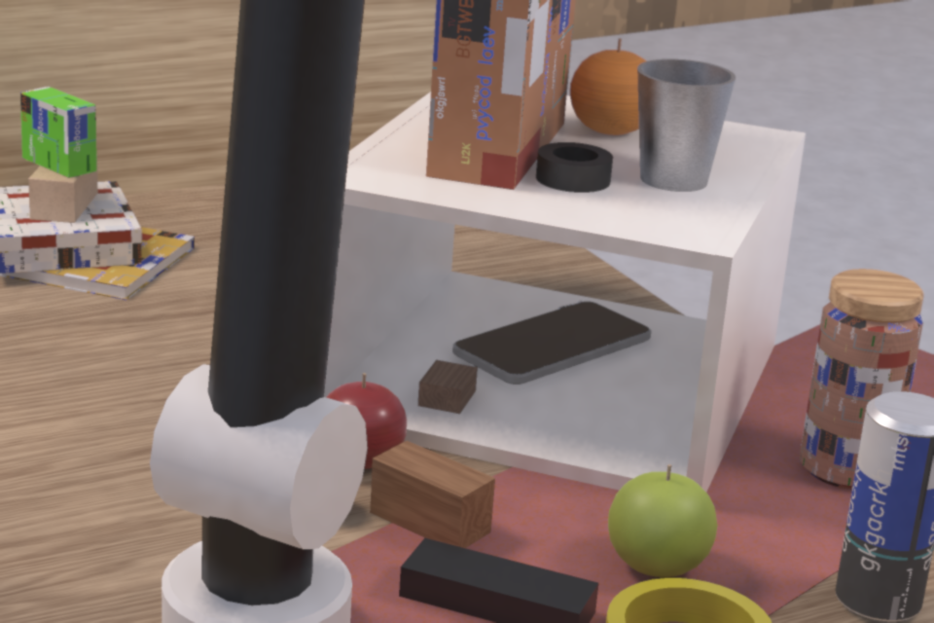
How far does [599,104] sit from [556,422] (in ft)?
0.776

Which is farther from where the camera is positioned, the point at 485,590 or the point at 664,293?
the point at 664,293

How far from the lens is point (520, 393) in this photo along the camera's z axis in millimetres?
1321

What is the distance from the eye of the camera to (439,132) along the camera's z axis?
1.221 m

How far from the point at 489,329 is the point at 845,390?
321 mm

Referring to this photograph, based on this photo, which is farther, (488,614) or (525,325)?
(525,325)

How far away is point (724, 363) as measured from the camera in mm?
1189

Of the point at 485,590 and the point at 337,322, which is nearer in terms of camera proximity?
the point at 485,590

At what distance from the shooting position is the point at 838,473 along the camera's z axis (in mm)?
1234

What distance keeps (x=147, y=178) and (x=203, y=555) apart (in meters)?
0.746

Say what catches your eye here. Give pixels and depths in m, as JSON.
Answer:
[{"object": "can", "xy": [890, 511], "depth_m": 1.056}, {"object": "block", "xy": [432, 494], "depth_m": 1.129}]

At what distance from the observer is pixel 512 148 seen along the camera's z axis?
1212 mm

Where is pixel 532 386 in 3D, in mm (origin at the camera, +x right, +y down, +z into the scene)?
(49, 56, 1333)

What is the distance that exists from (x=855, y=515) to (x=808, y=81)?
3.678 m

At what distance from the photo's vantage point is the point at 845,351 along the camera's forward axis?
3.943 ft

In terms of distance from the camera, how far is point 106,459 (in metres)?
1.212

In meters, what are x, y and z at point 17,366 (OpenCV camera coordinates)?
(-0.334, 0.041, 1.334)

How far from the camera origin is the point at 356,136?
177.8 cm
